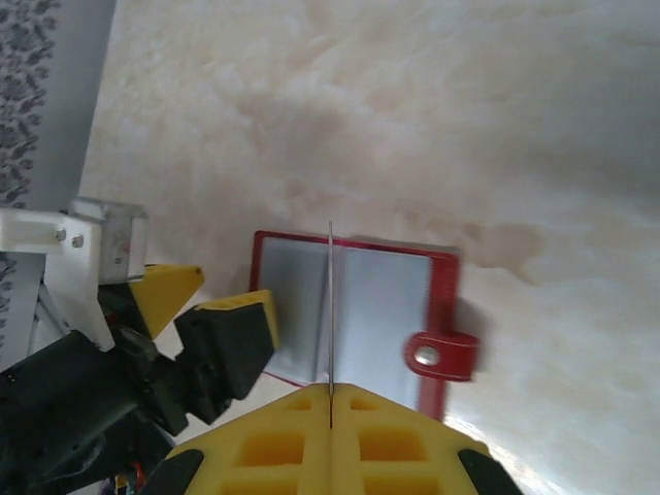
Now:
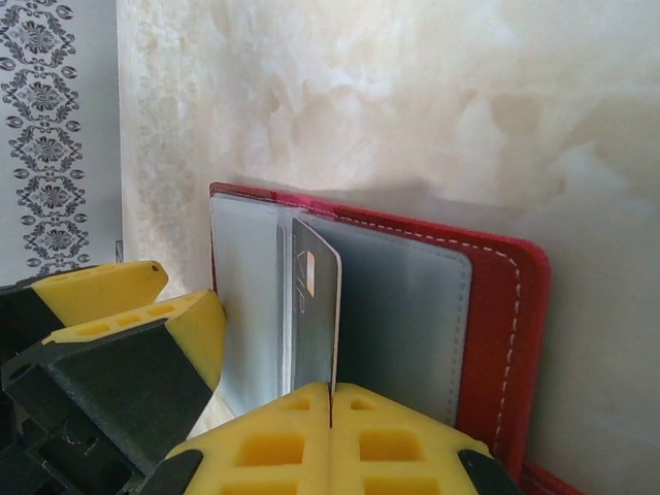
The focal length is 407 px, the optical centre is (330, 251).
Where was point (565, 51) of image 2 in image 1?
[424, 203]
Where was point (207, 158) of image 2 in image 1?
[227, 212]
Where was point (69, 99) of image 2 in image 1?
[29, 141]
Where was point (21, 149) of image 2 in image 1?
out of view
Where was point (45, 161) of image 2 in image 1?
out of view
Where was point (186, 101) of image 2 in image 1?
[205, 174]
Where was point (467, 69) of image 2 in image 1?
[396, 201]
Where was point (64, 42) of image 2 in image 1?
[36, 95]
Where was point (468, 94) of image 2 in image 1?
[396, 209]
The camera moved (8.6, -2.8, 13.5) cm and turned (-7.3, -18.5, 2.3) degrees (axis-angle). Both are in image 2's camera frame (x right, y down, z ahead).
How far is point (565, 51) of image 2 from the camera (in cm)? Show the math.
Same point in image 1: (424, 203)
Lens distortion: small
Without the rotation = (424, 203) rotated by (7.3, 18.5, -2.3) degrees = (581, 130)
Parallax in y = 130 - 51 = 79 px
Pixels from centre = 130 - 251 = -121 px
Depth = (focal length · move down - pixels from centre · move ahead) / parallax = (407 · (-2.8) - (-121) · 13.5) / 79 = (-1139.6 - (-1633.5)) / 79 = 493.9 / 79 = 6.3 cm
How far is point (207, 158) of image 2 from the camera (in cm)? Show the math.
Same point in image 1: (227, 212)
Lens distortion: small
Without the rotation = (227, 212) rotated by (7.3, 18.5, -2.3) degrees = (358, 162)
Parallax in x = 358 - 207 = 151 px
Pixels from centre = 358 - 330 = 28 px
Depth = (focal length · move right - pixels from centre · move ahead) / parallax = (407 · 8.6 - 28 · 13.5) / 151 = (3500.2 - 378) / 151 = 3122.2 / 151 = 20.7 cm
